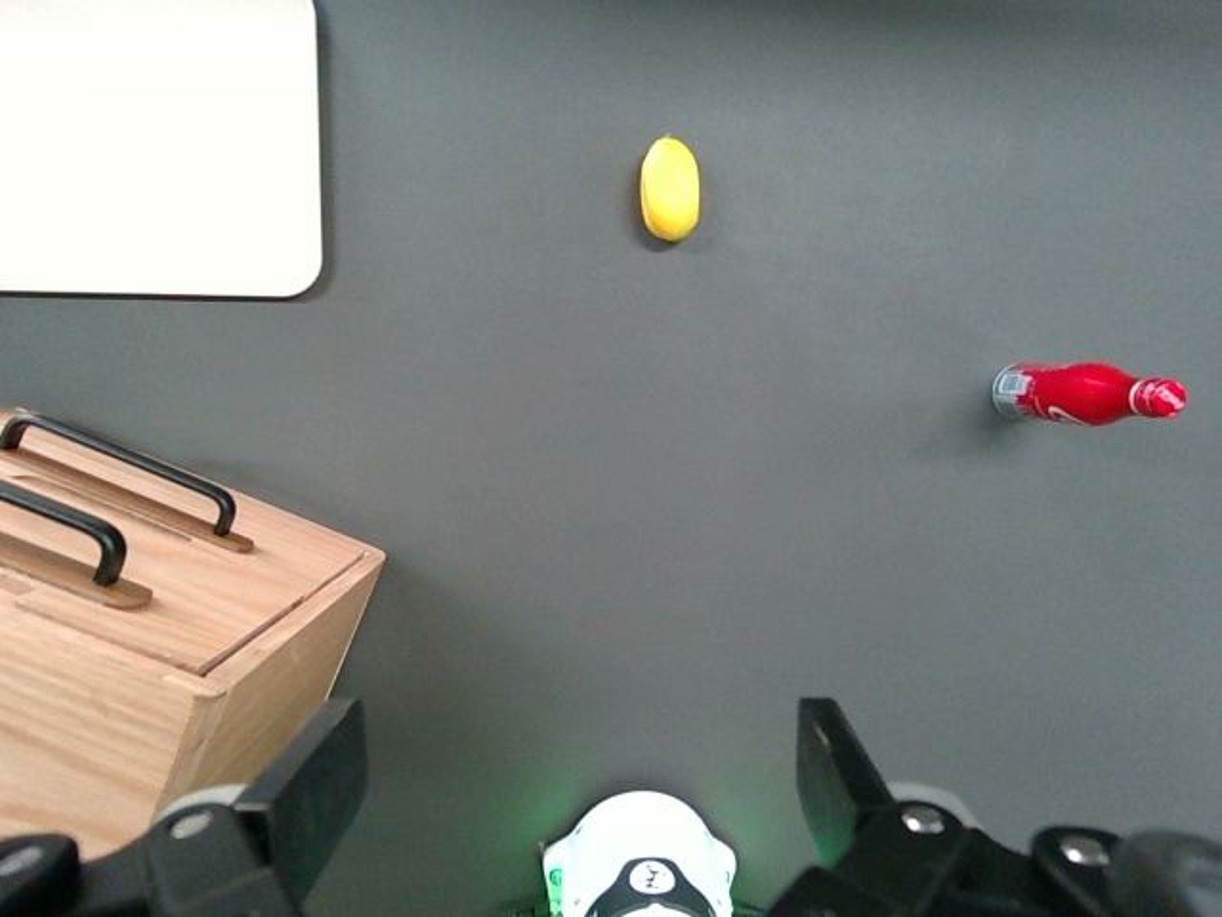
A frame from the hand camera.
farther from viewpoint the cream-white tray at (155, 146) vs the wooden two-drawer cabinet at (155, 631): cream-white tray
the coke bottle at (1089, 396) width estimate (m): 0.05
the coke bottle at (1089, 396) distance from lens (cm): 56
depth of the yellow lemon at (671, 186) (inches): 24
